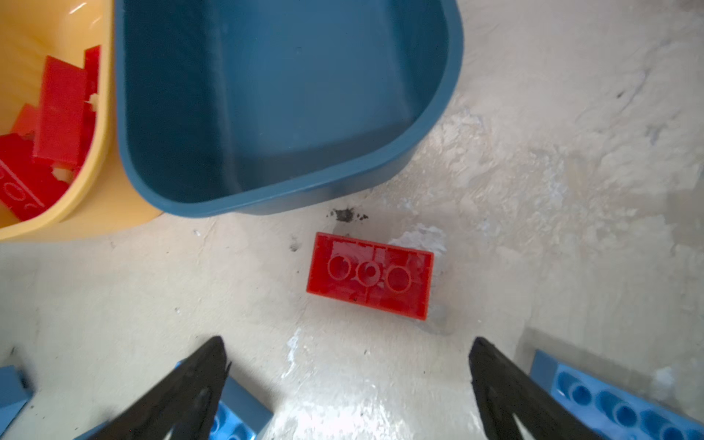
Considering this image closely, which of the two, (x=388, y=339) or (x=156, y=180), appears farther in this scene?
(x=388, y=339)

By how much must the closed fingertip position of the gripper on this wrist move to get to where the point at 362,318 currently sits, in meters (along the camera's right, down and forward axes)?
(0.008, 0.007, 0.057)

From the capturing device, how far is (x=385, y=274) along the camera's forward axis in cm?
13.5

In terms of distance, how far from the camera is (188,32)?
0.178 metres

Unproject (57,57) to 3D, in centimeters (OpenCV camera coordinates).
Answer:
(-27.7, -14.4, 23.5)

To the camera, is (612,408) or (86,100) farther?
(86,100)

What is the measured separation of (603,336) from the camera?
0.415 feet

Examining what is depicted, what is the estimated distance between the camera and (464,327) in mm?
142

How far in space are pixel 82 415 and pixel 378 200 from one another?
260 millimetres

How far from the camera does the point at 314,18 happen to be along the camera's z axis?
18.7 centimetres

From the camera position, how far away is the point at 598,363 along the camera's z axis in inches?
4.92

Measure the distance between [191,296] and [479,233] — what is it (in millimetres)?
197

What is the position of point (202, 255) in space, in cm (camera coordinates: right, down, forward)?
(-10.7, 2.5, 18.1)

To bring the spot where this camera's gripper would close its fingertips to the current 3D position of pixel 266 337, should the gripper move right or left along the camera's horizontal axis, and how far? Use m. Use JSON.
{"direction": "left", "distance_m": 0.054}

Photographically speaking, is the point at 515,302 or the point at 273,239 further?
the point at 273,239

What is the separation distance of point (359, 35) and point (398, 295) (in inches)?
6.63

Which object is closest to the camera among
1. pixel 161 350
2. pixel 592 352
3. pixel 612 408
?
pixel 612 408

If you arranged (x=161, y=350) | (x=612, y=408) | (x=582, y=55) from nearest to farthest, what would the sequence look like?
(x=612, y=408), (x=582, y=55), (x=161, y=350)

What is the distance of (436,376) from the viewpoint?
0.141 m

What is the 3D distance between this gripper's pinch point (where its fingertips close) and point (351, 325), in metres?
0.059

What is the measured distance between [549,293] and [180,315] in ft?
0.774

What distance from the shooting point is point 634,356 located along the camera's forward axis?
0.123m

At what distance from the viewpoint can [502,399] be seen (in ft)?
0.258

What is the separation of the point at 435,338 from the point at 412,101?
0.136m

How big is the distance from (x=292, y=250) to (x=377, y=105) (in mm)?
107

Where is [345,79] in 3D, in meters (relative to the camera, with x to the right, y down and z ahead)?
(-0.001, -0.091, 0.174)

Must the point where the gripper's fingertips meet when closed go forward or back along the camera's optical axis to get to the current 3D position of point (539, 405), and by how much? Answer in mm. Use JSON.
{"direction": "back", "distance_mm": 30}
